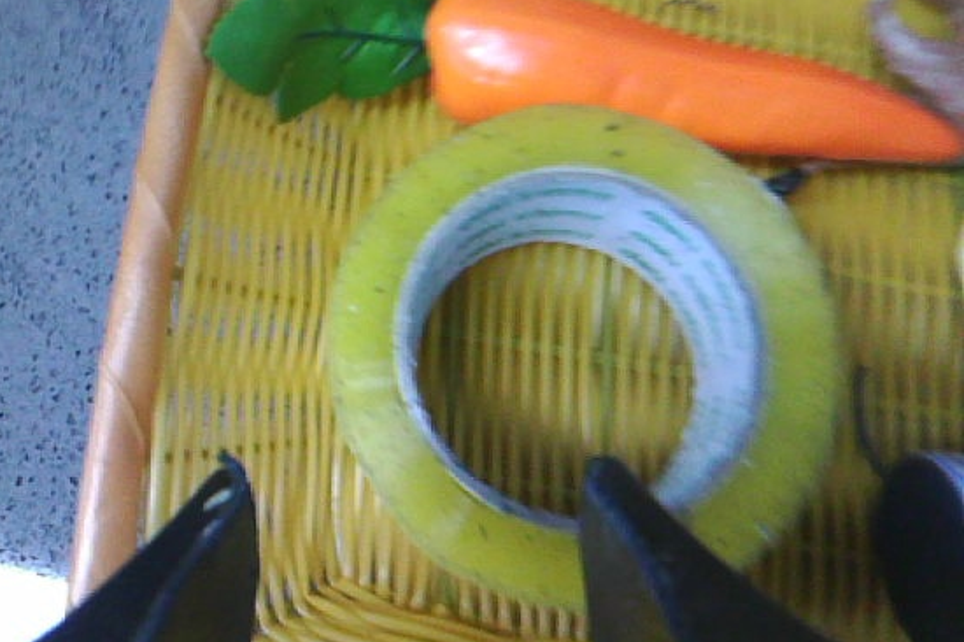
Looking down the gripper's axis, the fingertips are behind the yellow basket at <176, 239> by 9.4 cm.
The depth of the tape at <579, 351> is 24.2 cm.
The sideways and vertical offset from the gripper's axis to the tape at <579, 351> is 4.9 cm right and 3.0 cm down.
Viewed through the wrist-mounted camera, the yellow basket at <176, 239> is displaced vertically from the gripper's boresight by 1.2 cm up.
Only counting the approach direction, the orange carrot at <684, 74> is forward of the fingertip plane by 13.6 cm.
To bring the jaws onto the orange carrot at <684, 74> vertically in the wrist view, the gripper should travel 4.4 cm up.
